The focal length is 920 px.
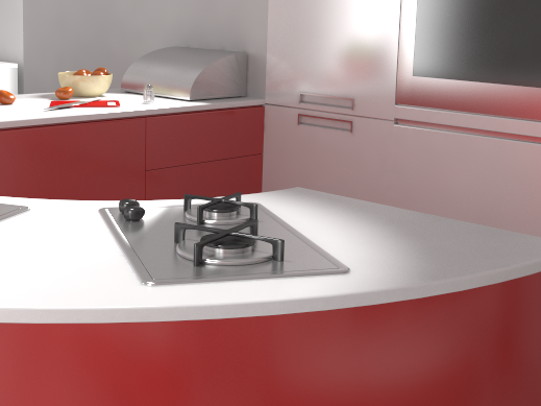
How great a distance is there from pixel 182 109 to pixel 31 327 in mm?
2164

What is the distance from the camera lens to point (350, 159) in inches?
131

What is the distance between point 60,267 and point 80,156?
1699 millimetres

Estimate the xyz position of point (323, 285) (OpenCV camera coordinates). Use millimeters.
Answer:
(72, 111, 1262)

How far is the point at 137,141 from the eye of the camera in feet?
10.2

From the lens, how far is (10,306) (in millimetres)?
1135

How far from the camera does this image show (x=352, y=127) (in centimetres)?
329

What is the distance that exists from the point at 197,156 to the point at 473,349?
82.2 inches

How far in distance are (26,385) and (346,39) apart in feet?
7.63

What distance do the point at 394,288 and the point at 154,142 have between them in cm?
202

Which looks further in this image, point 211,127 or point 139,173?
point 211,127

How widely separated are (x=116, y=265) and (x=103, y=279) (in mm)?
66

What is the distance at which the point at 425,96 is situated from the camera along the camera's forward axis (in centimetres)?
308

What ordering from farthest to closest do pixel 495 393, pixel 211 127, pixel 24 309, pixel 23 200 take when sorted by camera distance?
pixel 211 127 → pixel 23 200 → pixel 495 393 → pixel 24 309

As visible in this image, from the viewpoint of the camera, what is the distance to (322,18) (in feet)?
10.9

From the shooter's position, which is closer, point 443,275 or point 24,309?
point 24,309

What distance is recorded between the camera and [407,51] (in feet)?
10.2

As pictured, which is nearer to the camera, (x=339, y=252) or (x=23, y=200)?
(x=339, y=252)

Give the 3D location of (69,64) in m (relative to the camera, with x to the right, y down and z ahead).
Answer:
(-0.96, -0.66, 4.37)

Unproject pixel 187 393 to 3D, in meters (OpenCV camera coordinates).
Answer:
(-0.11, 0.24, 1.19)

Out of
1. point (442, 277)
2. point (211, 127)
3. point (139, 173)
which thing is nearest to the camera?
point (442, 277)

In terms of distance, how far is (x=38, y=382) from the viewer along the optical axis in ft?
3.78

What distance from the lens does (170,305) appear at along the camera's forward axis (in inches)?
45.7
